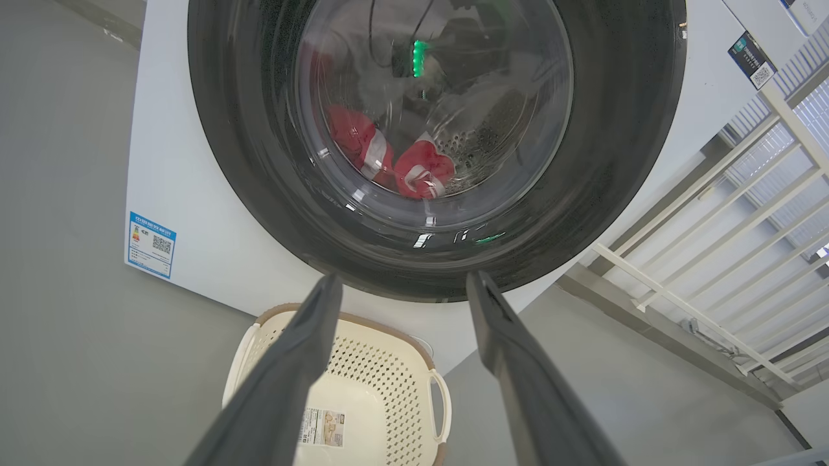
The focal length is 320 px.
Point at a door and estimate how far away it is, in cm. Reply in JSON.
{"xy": [246, 162], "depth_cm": 33.8}
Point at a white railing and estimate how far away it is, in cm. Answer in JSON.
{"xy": [756, 216], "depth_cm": 116.2}
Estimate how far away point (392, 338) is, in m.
0.512
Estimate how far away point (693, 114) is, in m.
0.326
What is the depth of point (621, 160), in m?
0.322
